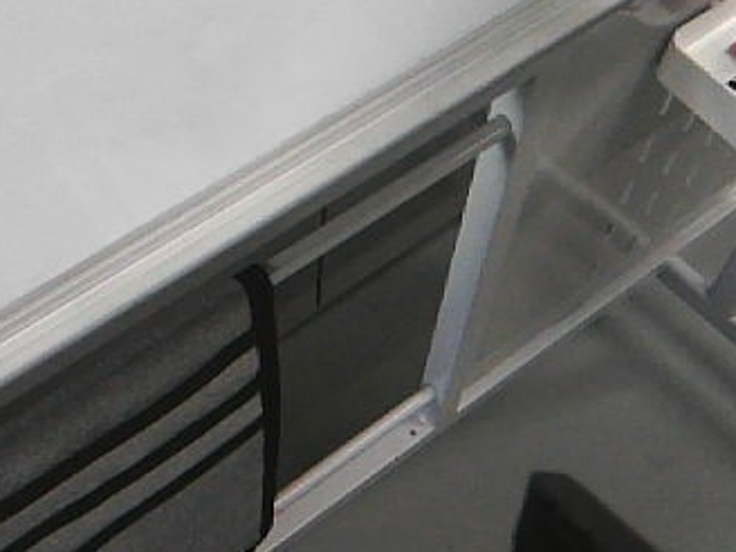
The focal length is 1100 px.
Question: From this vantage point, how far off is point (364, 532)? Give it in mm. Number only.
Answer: 1140

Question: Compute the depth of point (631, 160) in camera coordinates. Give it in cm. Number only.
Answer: 65.7

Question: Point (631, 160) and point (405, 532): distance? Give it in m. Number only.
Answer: 0.597

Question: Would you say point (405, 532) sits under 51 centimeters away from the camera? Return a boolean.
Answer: false

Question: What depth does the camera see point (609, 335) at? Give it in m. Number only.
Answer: 1.295

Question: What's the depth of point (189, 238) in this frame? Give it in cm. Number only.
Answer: 31.9

